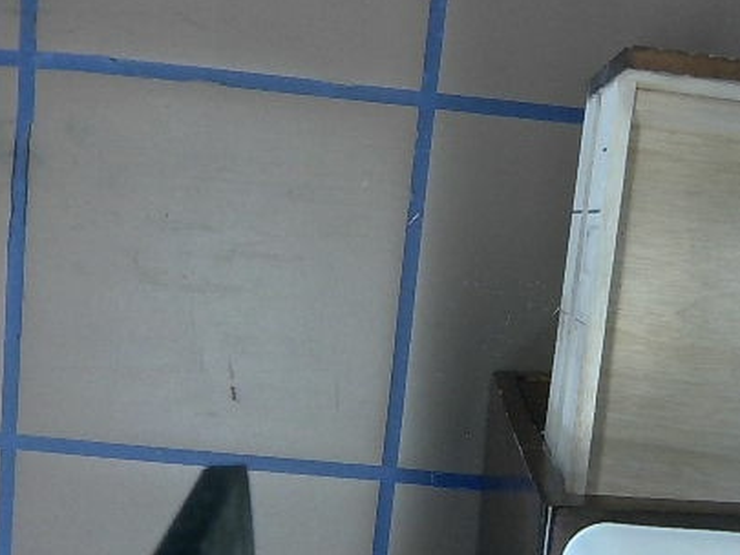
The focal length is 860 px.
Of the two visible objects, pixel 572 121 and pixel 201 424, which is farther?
pixel 201 424

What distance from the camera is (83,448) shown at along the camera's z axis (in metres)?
0.556

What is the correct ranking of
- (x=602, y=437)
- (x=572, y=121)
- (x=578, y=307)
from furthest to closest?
(x=572, y=121) > (x=602, y=437) > (x=578, y=307)

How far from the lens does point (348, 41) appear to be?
0.513 metres

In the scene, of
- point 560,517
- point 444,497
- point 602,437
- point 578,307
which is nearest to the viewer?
point 560,517

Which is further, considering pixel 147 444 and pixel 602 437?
pixel 147 444

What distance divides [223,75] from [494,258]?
0.647ft

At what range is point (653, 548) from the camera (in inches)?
11.96

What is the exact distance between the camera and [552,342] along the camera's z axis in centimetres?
53.1

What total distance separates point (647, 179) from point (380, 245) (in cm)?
18.3

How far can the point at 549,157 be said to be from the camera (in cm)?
51.6

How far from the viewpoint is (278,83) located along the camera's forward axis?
0.519 metres

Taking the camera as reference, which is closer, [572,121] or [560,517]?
[560,517]

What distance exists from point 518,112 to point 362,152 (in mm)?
98

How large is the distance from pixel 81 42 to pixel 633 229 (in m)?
0.341

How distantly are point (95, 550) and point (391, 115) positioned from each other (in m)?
0.334

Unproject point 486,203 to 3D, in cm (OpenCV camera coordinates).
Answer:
(7.2, -4.6, 52.2)

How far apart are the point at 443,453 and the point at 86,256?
252 mm

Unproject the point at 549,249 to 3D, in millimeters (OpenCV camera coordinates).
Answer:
(111, -18, 524)

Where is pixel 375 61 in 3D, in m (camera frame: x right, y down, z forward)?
(0.003, -0.130, 0.514)

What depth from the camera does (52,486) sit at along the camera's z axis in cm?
56.0

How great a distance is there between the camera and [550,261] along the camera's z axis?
52.4 centimetres

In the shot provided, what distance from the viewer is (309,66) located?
1.694 feet
